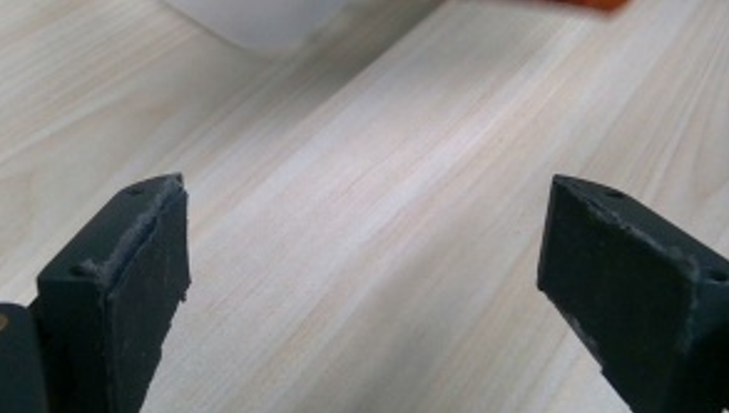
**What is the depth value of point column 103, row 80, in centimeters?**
Maybe 20.7 cm.

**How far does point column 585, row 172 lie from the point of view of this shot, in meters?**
Approximately 0.199 m.

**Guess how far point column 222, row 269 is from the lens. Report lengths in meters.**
I'd estimate 0.169 m.

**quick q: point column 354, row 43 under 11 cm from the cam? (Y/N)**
N

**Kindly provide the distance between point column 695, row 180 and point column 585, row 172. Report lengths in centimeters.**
Straight line: 3.8 cm.

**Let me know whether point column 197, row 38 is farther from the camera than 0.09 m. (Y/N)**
Y

